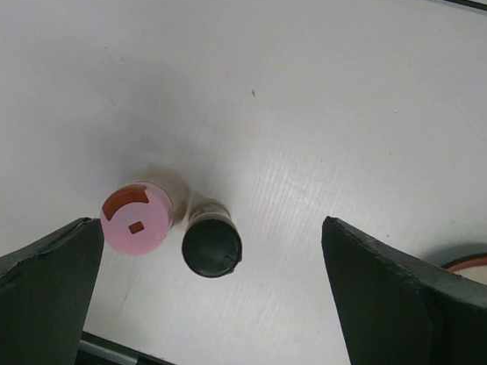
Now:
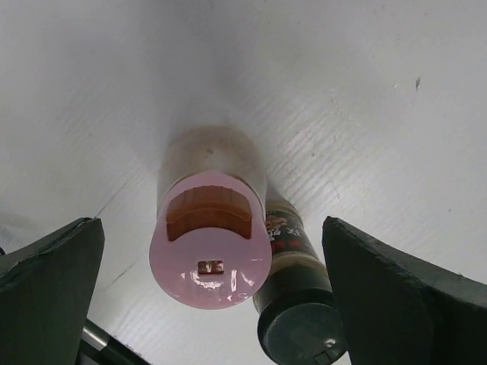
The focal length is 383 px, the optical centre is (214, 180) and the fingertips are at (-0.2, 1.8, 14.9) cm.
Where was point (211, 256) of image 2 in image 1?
[134, 220]
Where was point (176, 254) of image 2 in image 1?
[115, 227]
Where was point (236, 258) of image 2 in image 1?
[147, 217]
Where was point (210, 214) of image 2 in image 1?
[125, 197]
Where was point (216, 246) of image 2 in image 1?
[133, 213]
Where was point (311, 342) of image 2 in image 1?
[215, 252]
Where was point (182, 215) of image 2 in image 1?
[110, 204]
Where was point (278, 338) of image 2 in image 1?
[196, 256]
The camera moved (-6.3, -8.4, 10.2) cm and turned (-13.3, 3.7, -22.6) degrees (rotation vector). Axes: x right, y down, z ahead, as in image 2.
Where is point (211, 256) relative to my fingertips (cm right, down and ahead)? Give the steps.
Match in image 1: (134, 220)
Lens distortion: small
Without the rotation = (134, 220) rotated by (13.3, -3.7, 22.6) degrees = (115, 93)
Shift in y = 93 - 256 = -163 px
Pixels from centre = 93 - 180 = -87 px
Depth = (focal length * move down - pixels from centre * move ahead) / shift = (383 * (-8.4) - (-87) * 10.2) / (-163) = (-3217.2 - (-887.4)) / (-163) = -2329.8 / (-163) = 14.3 cm
Right of the camera = (x - centre x) * depth / focal length = (211 - 214) * 14.3 / 383 = -0.1 cm
Down from the camera = (y - centre y) * depth / focal length = (256 - 180) * 14.3 / 383 = 2.8 cm
From the fingertips = (right, down, depth) - fingertips = (-0.1, 2.8, 14.3) - (-0.2, 1.8, 14.9) = (0.1, 1.0, -0.6) cm
If I closed now, would that point be between the fingertips? yes
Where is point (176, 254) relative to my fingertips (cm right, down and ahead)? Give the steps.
Match in image 1: (115, 227)
Lens distortion: small
Without the rotation = (115, 227) rotated by (13.3, -3.7, 22.6) degrees = (94, 92)
Shift in y = 92 - 254 = -162 px
Pixels from centre = 92 - 180 = -88 px
Depth = (focal length * move down - pixels from centre * move ahead) / shift = (383 * (-8.4) - (-88) * 10.2) / (-162) = (-3217.2 - (-897.6)) / (-162) = -2319.6 / (-162) = 14.3 cm
Right of the camera = (x - centre x) * depth / focal length = (176 - 214) * 14.3 / 383 = -1.4 cm
Down from the camera = (y - centre y) * depth / focal length = (254 - 180) * 14.3 / 383 = 2.8 cm
From the fingertips = (right, down, depth) - fingertips = (-1.4, 2.8, 14.3) - (-0.2, 1.8, 14.9) = (-1.2, 1.0, -0.6) cm
If I closed now, would that point be between the fingertips? yes
